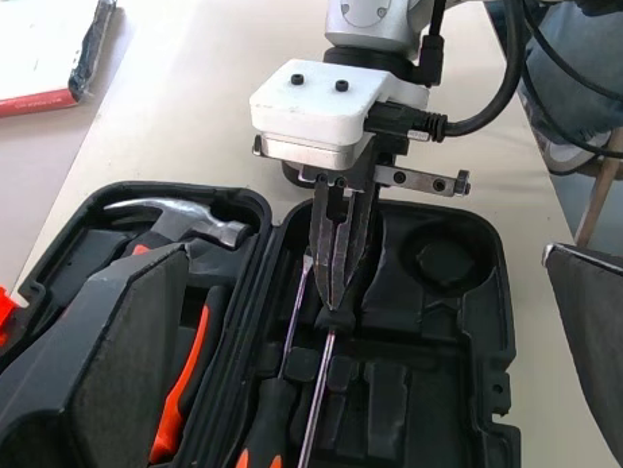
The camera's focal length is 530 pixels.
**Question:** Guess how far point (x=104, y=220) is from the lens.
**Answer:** I'd say 36.4 cm.

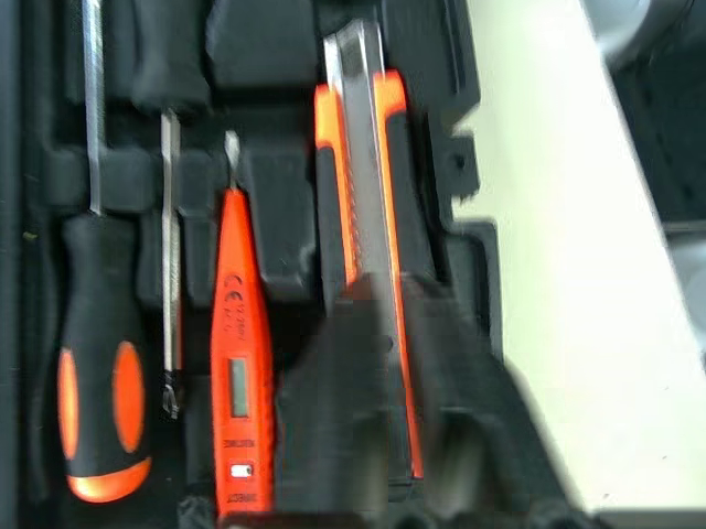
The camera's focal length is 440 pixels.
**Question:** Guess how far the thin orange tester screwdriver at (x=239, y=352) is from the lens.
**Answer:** I'd say 12.3 cm.

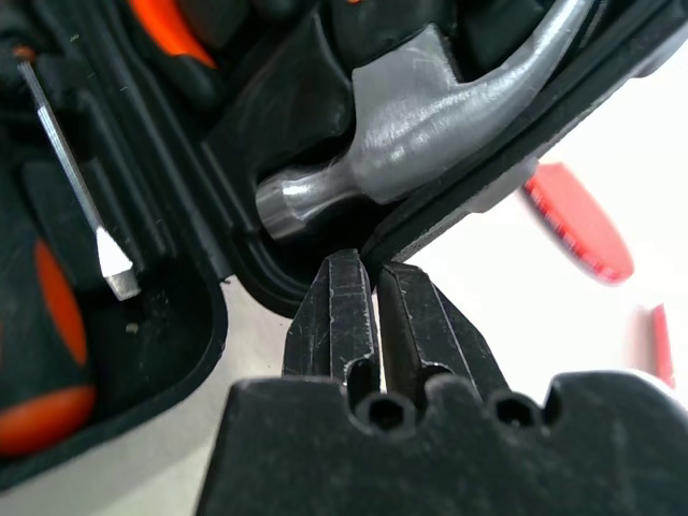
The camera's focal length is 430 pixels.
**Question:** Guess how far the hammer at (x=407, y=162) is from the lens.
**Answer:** I'd say 10.4 cm.

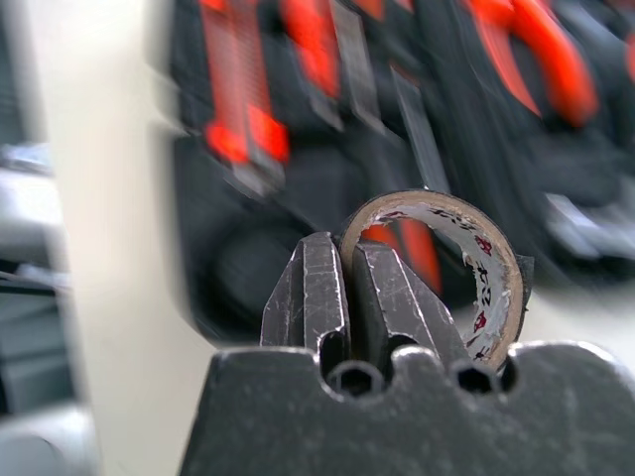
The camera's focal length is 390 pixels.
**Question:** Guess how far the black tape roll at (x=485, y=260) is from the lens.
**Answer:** I'd say 10.5 cm.

